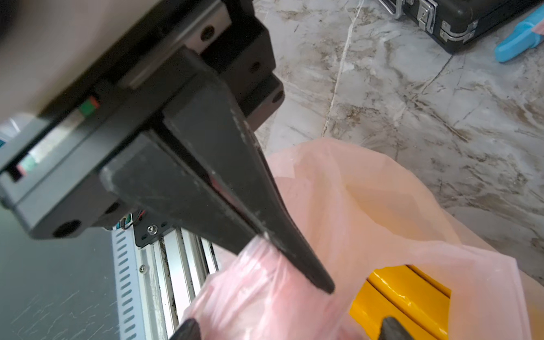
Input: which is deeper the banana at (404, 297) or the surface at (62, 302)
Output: the surface at (62, 302)
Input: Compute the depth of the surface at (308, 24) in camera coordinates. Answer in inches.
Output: approx. 18.4 inches
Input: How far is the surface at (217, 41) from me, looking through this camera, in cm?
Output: approx. 10.6 centimeters
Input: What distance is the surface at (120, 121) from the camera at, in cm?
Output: approx. 8.3 centimeters
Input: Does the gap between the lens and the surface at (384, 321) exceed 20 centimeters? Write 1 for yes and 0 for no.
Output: 0
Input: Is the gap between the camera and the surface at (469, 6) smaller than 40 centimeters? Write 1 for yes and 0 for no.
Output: 1
